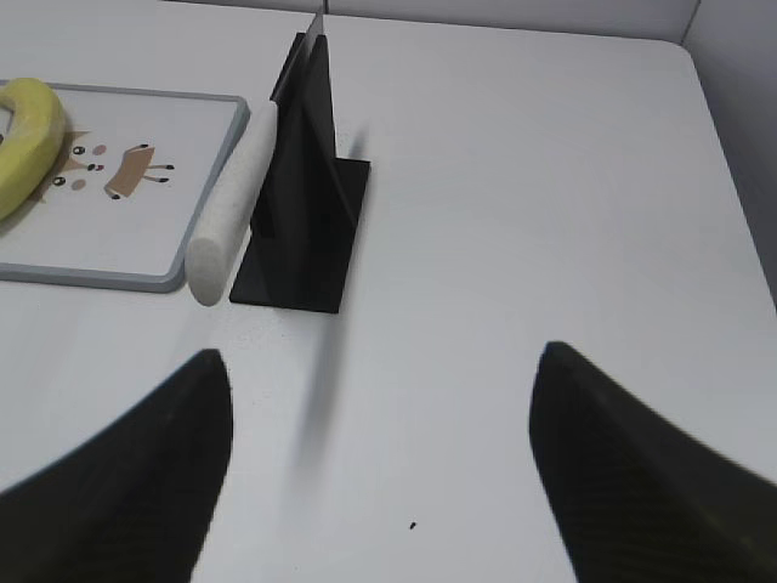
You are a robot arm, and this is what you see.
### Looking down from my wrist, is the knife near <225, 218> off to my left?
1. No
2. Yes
2.

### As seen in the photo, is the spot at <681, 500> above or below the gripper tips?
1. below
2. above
1.

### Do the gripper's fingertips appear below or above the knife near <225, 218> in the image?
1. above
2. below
2.

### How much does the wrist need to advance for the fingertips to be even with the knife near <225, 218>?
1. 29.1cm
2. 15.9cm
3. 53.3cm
2.

